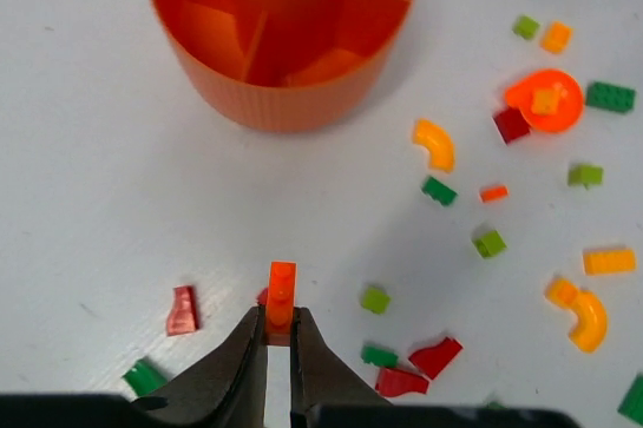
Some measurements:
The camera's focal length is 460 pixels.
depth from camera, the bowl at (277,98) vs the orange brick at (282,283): farther
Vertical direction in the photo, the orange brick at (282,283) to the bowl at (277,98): up.
